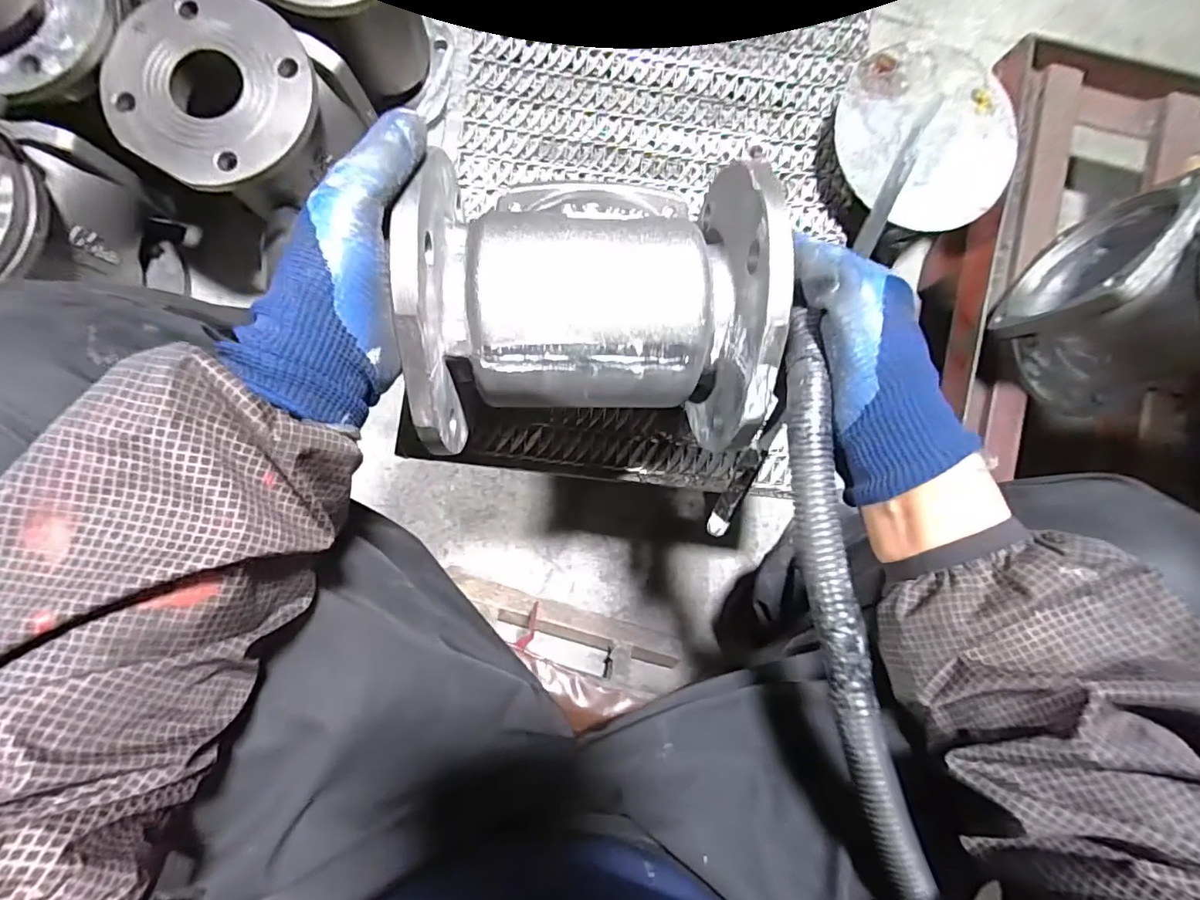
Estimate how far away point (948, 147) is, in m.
0.455
